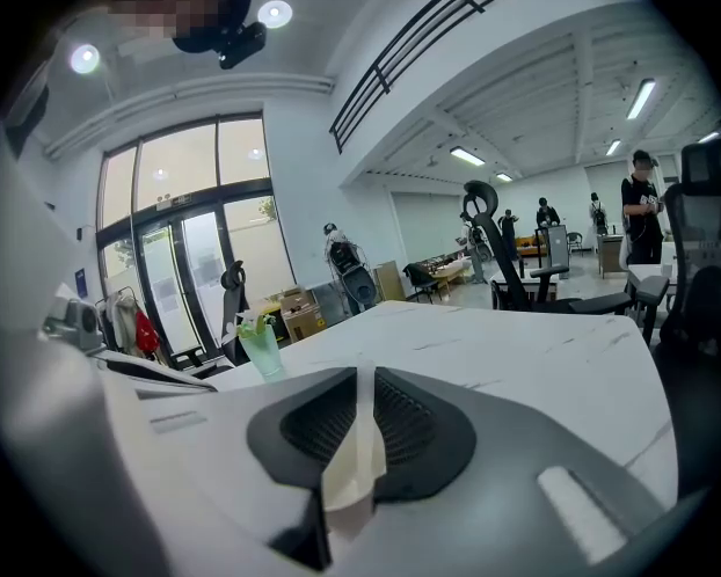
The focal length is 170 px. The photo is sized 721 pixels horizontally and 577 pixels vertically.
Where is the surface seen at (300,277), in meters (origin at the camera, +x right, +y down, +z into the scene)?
(-0.992, -0.180, 2.825)

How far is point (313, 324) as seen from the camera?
2.112 metres

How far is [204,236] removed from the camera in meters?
2.290

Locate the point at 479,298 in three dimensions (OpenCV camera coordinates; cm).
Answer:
(209.6, 18.5, 272.9)

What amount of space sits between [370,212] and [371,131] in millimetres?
1588

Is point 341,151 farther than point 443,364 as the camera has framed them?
Yes

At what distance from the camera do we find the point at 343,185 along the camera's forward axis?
2996mm

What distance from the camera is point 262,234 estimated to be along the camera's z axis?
107.04 inches

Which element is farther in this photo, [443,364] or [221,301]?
[221,301]

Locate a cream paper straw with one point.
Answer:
(355, 448)

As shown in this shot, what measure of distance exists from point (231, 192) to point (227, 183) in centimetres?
20.3

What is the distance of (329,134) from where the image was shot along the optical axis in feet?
9.155

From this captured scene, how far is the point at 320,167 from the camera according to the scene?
2.794 metres

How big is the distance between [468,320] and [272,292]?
3.029m

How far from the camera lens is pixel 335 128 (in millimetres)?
2685

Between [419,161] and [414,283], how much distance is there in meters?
2.476

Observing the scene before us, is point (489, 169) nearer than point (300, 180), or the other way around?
point (300, 180)

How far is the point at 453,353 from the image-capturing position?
284 mm
